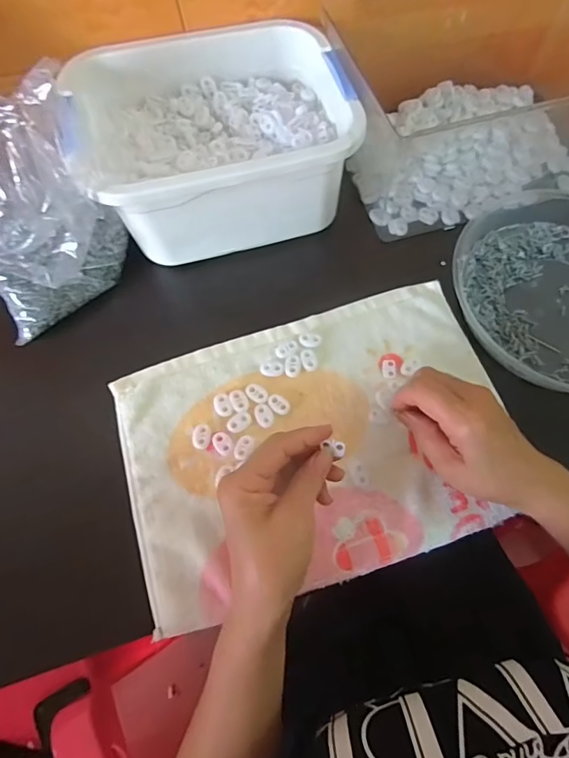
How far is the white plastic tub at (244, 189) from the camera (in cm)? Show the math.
Edges: (73, 163), (365, 115)
Physical span ≈ 29.5 cm
Apparent span = √((365 − 73)² + (163 − 115)²) = 296 px
Focal length ≈ 440 px
Depth = focal length × physical span ÷ apparent span = 440 × 29.5 ÷ 296 = 43.9 cm
